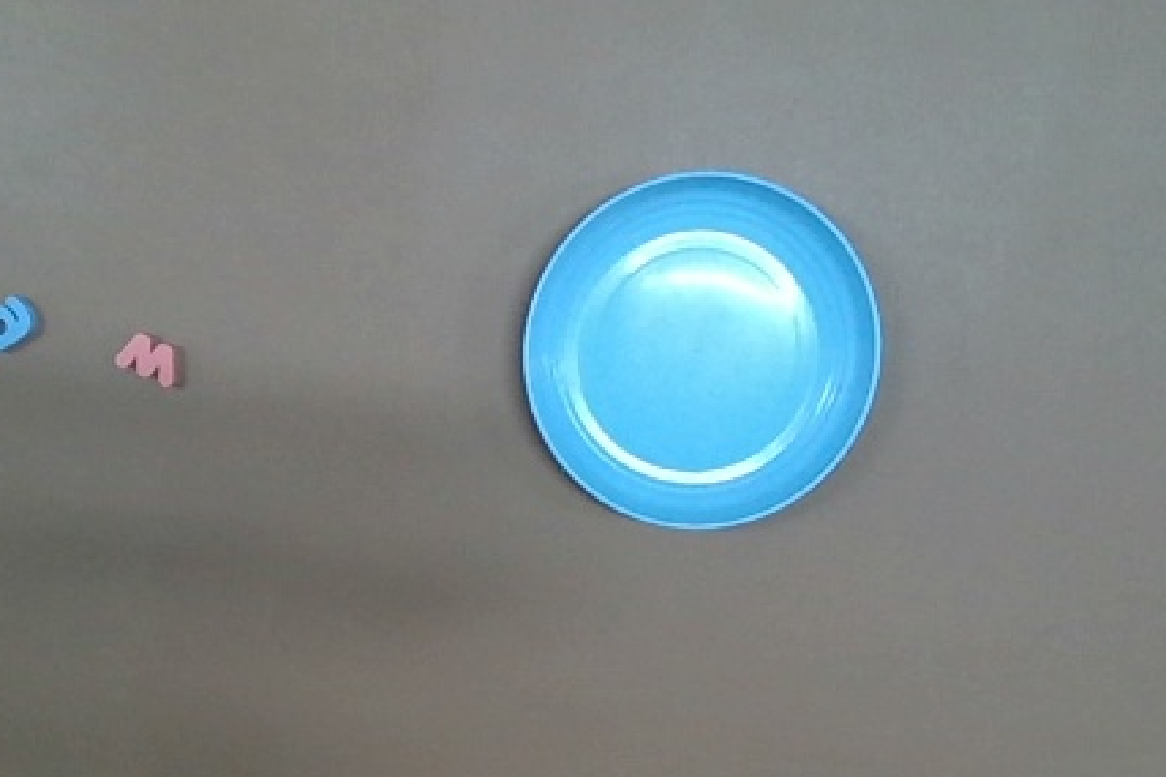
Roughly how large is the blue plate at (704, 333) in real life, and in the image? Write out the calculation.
Real size ~ 19.5 cm
Edge pixels: (701, 173), (701, 527)
Apparent size = 527 - 173 = 354 px
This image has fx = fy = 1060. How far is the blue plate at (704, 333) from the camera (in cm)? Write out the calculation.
Depth = focal length * real size / apparent size = 1060 * 19.5 / 354 = 58.4 cm
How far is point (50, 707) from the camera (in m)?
0.671
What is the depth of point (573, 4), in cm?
56.4
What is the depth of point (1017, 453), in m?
0.608
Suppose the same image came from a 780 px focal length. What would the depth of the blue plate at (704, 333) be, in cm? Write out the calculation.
Depth = focal length * real size / apparent size = 780 * 19.5 / 354 = 43.0 cm
